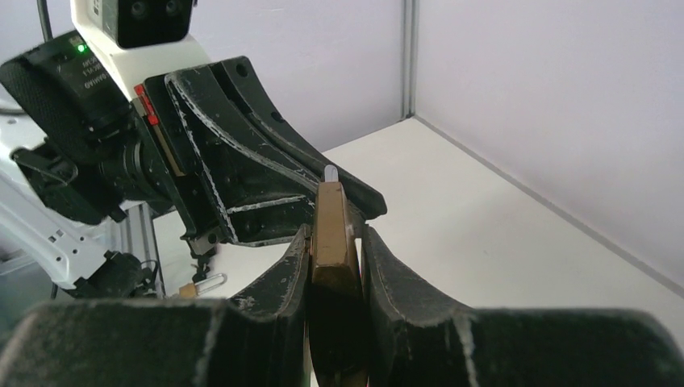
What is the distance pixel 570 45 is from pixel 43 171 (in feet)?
2.240

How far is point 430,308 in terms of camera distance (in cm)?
7.0

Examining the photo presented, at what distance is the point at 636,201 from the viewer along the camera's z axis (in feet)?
1.812

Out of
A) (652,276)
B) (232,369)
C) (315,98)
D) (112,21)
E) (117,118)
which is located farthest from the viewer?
(315,98)

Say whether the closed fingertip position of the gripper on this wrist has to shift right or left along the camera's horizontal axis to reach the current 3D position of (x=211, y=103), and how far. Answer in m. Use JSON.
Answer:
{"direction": "left", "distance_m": 0.065}

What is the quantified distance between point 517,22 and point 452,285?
0.473 meters

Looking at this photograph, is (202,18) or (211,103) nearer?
(211,103)

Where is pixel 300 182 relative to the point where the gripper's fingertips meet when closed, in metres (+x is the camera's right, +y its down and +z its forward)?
(-0.022, -0.023, 0.033)

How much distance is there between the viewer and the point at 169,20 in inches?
7.00

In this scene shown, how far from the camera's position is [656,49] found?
45.6cm

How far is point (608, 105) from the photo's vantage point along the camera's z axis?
53.2 cm

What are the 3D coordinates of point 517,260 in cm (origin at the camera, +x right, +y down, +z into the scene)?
(29.3, 11.3, 58.7)

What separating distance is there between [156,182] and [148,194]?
0.020 metres

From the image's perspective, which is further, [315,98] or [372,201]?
[315,98]

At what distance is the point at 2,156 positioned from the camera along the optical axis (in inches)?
10.27

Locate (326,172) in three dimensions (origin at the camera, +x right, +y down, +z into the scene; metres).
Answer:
(-0.009, -0.010, 0.171)

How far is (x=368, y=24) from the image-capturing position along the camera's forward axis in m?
0.810

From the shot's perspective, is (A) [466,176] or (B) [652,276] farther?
(A) [466,176]

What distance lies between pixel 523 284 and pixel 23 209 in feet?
2.287

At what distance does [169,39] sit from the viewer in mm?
183

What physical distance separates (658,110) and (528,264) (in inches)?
11.23

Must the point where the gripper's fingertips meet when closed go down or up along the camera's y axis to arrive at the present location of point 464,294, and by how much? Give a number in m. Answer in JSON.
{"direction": "down", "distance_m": 0.144}

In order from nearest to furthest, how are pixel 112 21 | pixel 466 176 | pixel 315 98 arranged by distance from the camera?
pixel 112 21 < pixel 466 176 < pixel 315 98

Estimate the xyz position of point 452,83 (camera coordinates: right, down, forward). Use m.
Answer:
(0.253, -0.260, 0.818)

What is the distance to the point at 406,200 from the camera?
0.719 meters

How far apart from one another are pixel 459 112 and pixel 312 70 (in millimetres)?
363

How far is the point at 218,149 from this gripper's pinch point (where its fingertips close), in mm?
83
